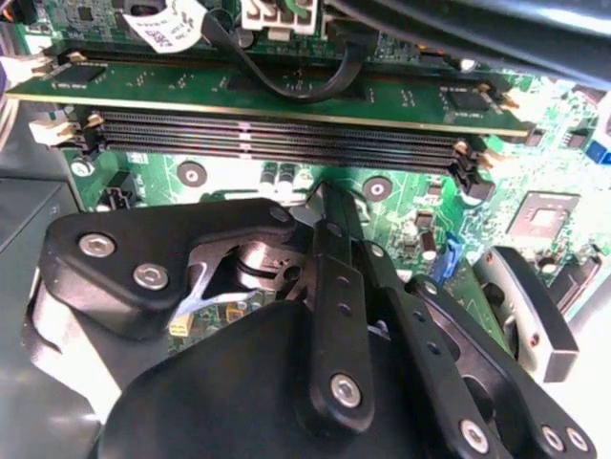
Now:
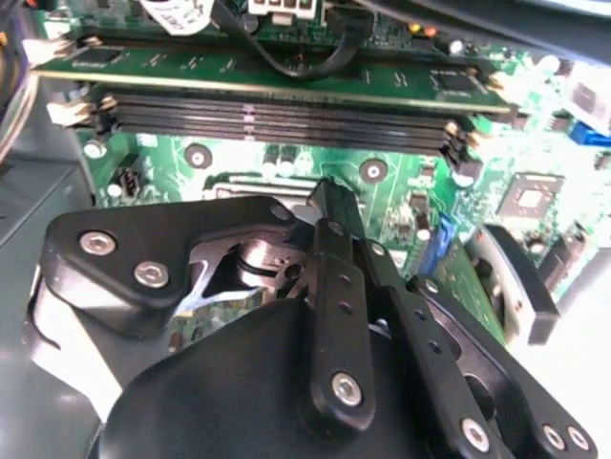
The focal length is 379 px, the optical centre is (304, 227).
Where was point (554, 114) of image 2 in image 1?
[569, 130]
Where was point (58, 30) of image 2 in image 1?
[39, 44]
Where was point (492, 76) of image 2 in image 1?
[506, 94]
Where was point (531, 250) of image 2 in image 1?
[542, 269]
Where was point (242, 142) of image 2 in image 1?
[238, 160]
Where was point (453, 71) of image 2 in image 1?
[464, 87]
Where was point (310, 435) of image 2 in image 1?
on the gripper
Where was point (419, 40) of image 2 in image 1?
[428, 56]
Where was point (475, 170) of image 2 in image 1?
[486, 192]
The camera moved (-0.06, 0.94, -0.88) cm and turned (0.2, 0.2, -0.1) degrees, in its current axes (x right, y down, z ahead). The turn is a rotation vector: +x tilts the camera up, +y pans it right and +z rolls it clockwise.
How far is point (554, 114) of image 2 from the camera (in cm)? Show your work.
In image 1: (569, 130)
Lens distortion: small
With the camera's turn undone = (569, 130) rotated by (-0.2, -0.2, 0.1) degrees = (567, 132)
Disparity in y = 132 - 114 = 18 px
Pixels from centre = 132 - 227 = -95 px
Depth = (focal length * move down - pixels from centre * move ahead) / disparity = (379 * 0.94 - (-95) * (-0.88)) / 18 = (356.26 - 83.6) / 18 = 272.66 / 18 = 15.1 cm
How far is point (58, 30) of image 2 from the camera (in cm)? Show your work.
In image 1: (39, 44)
Lens distortion: small
With the camera's turn undone = (39, 44) rotated by (-0.2, -0.2, 0.1) degrees = (38, 45)
Disparity in x = 38 - 58 = -20 px
Pixels from centre = 38 - 304 = -266 px
Depth = (focal length * move right - pixels from centre * move ahead) / disparity = (379 * (-0.06) - (-266) * (-0.88)) / (-20) = (-22.74 - 234.08) / (-20) = -256.82 / (-20) = 12.8 cm
